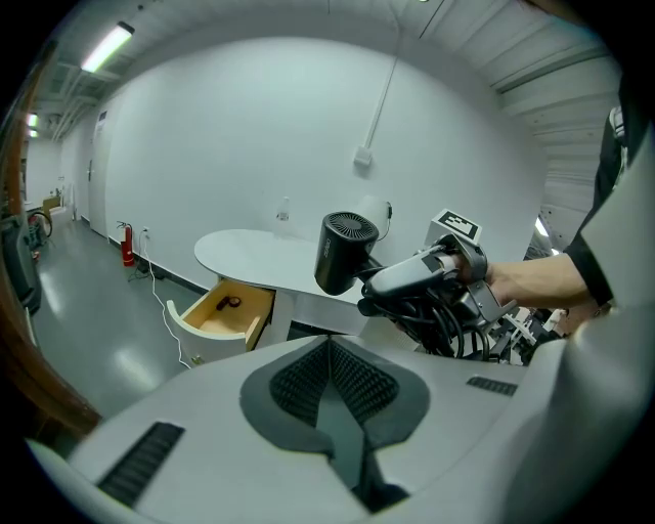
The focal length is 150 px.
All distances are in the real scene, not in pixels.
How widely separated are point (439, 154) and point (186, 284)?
2176 mm

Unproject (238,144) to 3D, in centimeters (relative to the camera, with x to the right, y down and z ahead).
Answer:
(-54.8, -72.7, 75.0)

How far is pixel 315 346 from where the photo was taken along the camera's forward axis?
9.2 cm

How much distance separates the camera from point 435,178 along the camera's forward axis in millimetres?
787

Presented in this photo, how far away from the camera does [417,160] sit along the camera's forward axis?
0.758 m

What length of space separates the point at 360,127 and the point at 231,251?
0.933 metres

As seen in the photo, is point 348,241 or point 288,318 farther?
point 288,318

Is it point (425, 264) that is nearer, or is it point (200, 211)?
point (425, 264)

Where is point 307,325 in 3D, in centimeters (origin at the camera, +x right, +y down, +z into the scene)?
(-15.6, 51.6, 117.5)

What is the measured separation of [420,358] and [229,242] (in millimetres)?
721

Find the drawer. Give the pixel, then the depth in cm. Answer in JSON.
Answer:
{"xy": [219, 311], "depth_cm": 52.8}

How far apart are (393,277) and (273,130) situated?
1053 mm

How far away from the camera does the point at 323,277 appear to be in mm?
213

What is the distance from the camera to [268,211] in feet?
2.921

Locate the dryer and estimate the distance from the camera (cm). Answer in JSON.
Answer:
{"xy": [343, 251], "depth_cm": 17.6}

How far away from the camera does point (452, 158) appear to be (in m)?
0.730

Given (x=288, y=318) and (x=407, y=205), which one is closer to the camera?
(x=288, y=318)

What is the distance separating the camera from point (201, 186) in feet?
2.734

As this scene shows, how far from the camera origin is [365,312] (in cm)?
18.1
